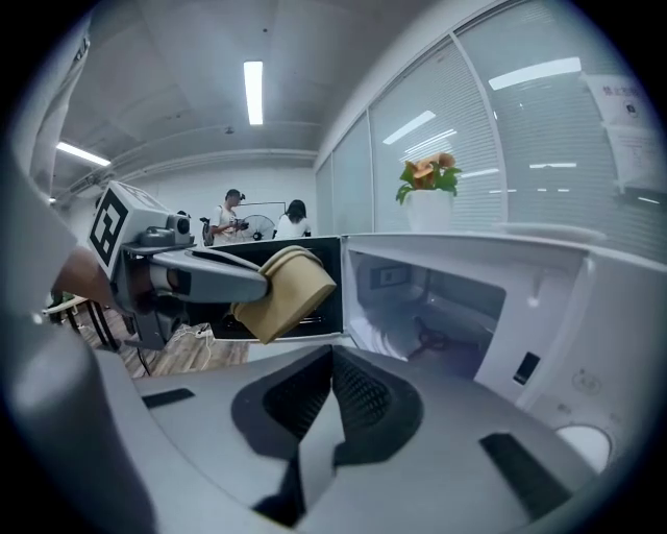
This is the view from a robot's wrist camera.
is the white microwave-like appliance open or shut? It's open, with the inside visible.
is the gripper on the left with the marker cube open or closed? closed on a tan object
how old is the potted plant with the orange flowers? can't tell from the photo
Give an estimate of the distance between the point at (226, 261) and the container located at (290, 290). 3.2 inches
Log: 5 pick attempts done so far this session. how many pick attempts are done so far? 5 pick attempts are done so far.
